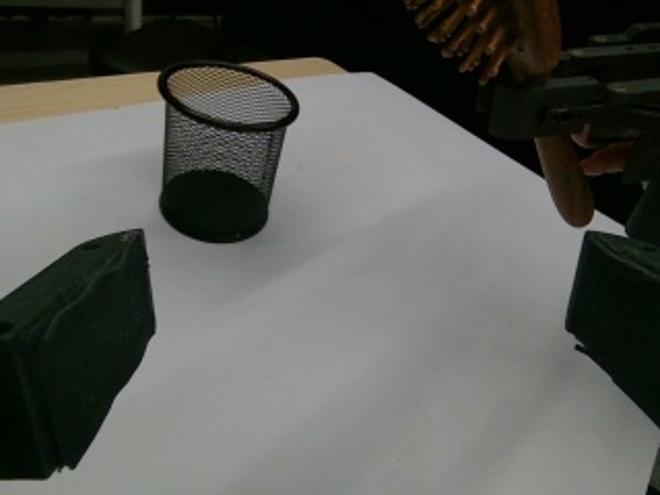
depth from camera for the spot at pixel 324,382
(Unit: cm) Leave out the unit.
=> 26.6
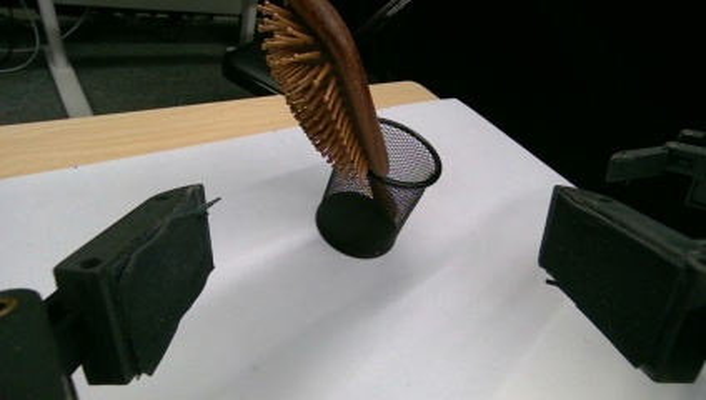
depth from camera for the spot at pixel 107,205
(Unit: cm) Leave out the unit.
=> 29.2
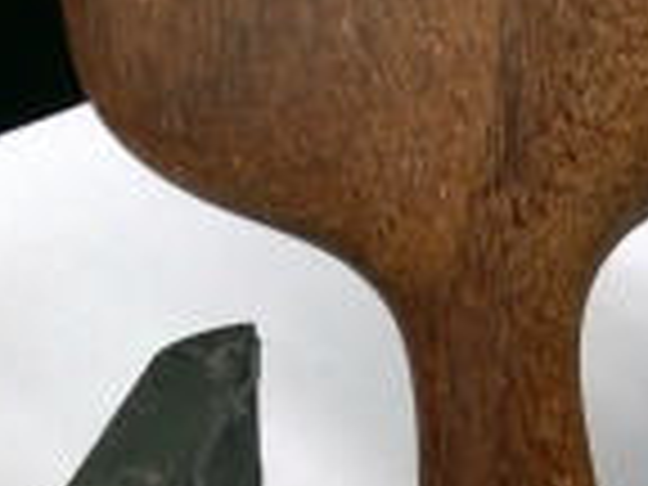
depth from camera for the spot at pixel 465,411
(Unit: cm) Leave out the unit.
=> 9.3
